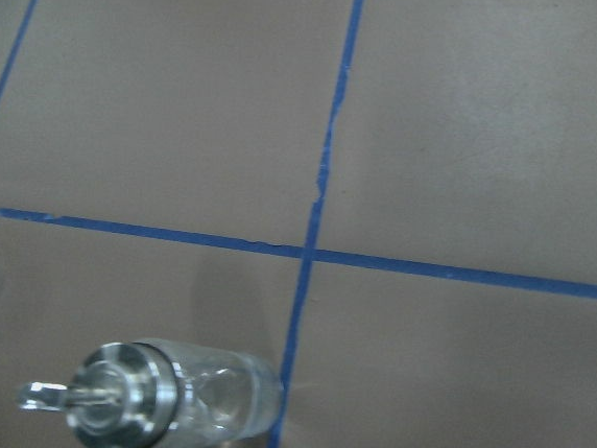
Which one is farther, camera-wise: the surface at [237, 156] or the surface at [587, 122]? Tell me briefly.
Looks like the surface at [237, 156].
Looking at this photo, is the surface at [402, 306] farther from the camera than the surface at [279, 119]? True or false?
False
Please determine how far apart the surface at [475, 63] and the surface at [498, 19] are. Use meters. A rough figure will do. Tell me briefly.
The distance is about 0.05 metres.
